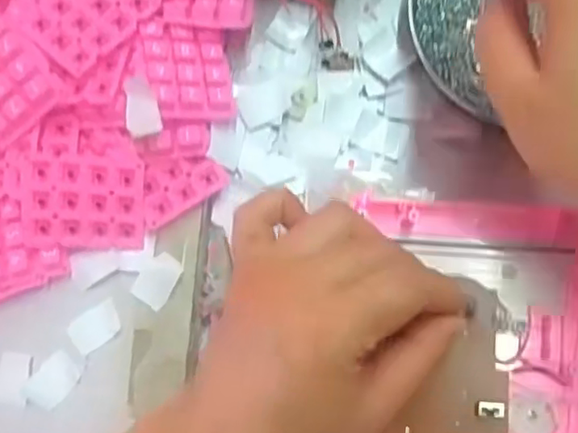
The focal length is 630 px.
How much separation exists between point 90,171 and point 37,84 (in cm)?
5.0

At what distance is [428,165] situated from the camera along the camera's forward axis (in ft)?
1.128

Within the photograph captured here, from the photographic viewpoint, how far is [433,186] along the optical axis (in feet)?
1.122

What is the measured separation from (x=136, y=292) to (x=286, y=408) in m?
0.148

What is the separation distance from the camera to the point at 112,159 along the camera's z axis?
1.097ft

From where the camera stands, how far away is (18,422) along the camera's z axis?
0.336 metres

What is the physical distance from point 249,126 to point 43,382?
0.178 meters

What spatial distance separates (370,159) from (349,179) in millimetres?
36

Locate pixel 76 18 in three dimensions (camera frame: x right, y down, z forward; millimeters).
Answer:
(-110, -103, 344)

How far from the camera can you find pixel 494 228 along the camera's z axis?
0.299m

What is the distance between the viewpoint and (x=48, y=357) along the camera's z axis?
34.3 cm

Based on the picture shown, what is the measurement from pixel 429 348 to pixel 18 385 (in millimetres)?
225

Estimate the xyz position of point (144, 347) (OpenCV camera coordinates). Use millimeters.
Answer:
(-76, 72, 338)

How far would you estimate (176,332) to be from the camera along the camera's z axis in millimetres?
336

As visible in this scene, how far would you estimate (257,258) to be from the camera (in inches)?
10.23

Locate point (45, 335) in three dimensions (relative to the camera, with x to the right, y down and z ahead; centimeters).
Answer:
(-13.1, 6.6, 34.6)

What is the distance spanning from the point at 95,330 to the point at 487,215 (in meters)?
0.215

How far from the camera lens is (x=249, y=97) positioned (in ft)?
1.166
